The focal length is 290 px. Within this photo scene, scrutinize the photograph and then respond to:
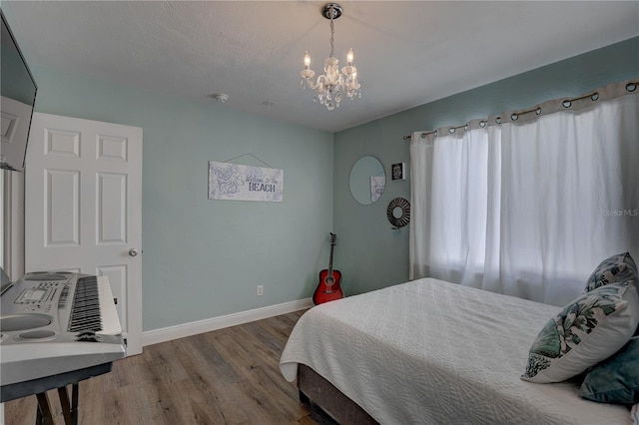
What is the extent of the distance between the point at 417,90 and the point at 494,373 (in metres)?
2.38

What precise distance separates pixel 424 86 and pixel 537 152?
3.50 feet

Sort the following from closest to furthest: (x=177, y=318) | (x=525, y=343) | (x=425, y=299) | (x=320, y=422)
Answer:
(x=525, y=343)
(x=320, y=422)
(x=425, y=299)
(x=177, y=318)

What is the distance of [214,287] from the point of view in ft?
10.3

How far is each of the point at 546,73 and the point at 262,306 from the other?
3.52 meters

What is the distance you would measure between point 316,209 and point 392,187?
1136 millimetres

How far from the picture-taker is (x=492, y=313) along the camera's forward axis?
181 centimetres

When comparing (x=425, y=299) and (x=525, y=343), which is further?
(x=425, y=299)

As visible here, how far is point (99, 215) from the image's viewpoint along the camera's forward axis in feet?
7.89

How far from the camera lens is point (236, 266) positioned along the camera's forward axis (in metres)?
3.30

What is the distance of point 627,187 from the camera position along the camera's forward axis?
1.82 metres

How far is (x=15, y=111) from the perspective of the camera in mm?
1228

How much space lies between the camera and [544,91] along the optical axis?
2.22 metres

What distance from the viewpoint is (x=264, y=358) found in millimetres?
2502

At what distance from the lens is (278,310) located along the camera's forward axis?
11.8 ft

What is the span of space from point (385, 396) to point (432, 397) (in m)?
0.24

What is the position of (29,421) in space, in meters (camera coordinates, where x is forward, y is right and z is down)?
(1.72, -1.73, 1.25)

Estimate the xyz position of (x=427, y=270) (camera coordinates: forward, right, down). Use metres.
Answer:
(2.91, 1.09, 0.59)

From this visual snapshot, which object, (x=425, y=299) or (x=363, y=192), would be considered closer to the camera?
(x=425, y=299)

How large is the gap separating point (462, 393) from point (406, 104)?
8.86 feet

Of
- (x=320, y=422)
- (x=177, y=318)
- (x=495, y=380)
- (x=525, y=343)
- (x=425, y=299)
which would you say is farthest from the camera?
(x=177, y=318)

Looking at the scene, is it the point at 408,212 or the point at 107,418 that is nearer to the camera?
the point at 107,418

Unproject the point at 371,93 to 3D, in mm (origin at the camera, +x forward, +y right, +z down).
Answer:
(2758, 500, -1138)
